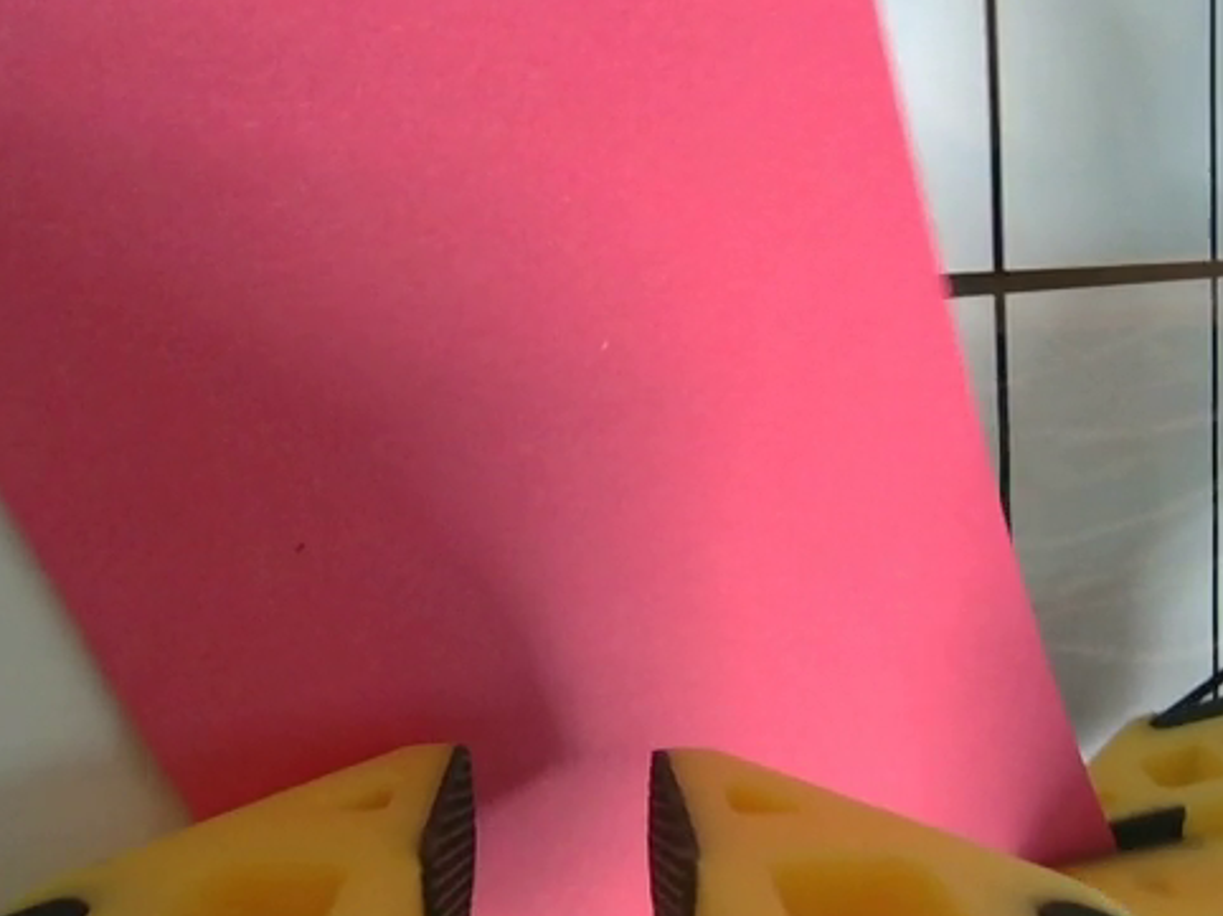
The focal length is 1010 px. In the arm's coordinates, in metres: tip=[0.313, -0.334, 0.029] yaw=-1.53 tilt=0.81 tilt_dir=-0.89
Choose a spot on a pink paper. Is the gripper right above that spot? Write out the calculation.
Pink paper: at (397, 249)
Going straight down, the gripper lands at: (485, 758)
Offset right in the picture ≈ -0.011 m
Offset up in the picture ≈ 0.051 m
Picture right, in the arm's axes = (cos(yaw), sin(yaw)) = (cos(-1.53), sin(-1.53)) = (0.041, -0.999)
Picture up, in the arm's axes = (-sin(yaw), cos(yaw)) = (0.999, 0.041)
Move = offset right · picture right + offset up · picture up = -0.011 · (0.041, -0.999) + 0.051 · (0.999, 0.041) = (0.050, 0.013) m
Goal = tip + move = (0.313, -0.334) + (0.050, 0.013) = (0.363, -0.321) m
Length of the move = √(0.050² + 0.013²) = 0.052 m
Lined up (within 0.02 m)? 0.052 ≥ 0.02, so no
